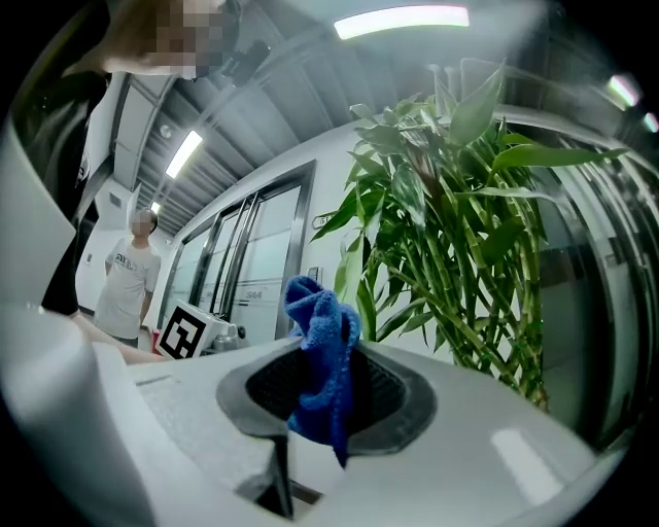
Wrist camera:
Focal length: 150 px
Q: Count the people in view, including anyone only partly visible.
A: Two people
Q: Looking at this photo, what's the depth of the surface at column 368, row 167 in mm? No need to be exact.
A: 374 millimeters.
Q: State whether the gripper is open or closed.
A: The gripper's jaws can't be clearly made out, so it isn't possible to tell whether it is open or closed.
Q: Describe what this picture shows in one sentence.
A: A fisheye view of a bright indoor space shows a blue cloth in a dark holder on a pale surface, with a tall leafy green plant behind it and two people on the left.
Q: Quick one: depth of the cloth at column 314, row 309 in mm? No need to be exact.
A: 95 millimeters.
